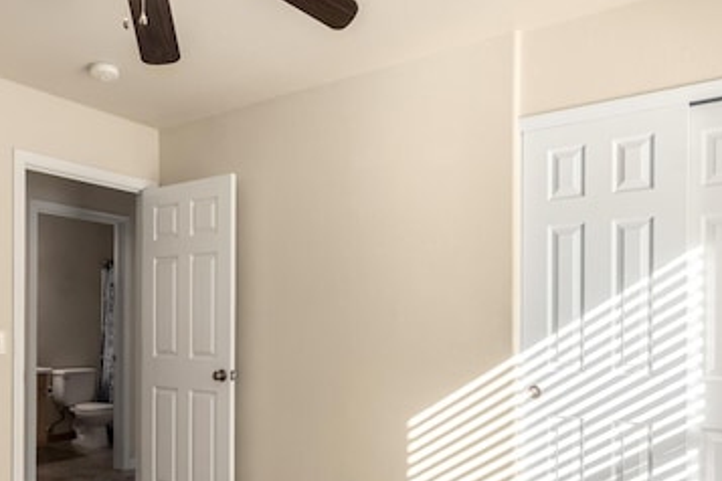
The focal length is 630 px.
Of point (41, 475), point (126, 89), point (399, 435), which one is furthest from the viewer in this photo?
point (41, 475)

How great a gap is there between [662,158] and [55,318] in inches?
223

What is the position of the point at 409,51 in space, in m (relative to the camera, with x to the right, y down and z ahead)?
(0.21, -0.83, 2.95)

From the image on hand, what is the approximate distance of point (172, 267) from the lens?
3.66 m

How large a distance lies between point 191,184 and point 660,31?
240cm

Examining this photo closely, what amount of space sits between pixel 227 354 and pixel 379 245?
3.43 feet

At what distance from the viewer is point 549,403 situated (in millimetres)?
2544

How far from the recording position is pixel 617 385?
2418 mm

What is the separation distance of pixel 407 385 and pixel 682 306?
117 cm

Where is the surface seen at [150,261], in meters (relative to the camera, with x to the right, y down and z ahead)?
(-1.28, 0.14, 3.79)

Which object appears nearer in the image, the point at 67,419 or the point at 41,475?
the point at 41,475

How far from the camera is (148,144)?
3955 millimetres

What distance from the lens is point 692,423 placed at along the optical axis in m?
2.29

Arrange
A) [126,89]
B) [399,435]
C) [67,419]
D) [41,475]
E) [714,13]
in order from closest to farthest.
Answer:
[714,13] → [399,435] → [126,89] → [41,475] → [67,419]

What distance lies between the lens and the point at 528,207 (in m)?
2.71

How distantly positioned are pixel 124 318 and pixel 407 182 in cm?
304

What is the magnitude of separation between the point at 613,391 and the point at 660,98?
1.12 meters

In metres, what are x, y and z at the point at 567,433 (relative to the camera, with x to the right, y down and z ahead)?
(0.83, 0.79, 2.49)

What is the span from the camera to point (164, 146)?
3.99 metres

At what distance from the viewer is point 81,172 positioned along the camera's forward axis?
349 centimetres

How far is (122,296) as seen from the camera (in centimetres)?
493

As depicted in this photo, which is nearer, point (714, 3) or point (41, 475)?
point (714, 3)
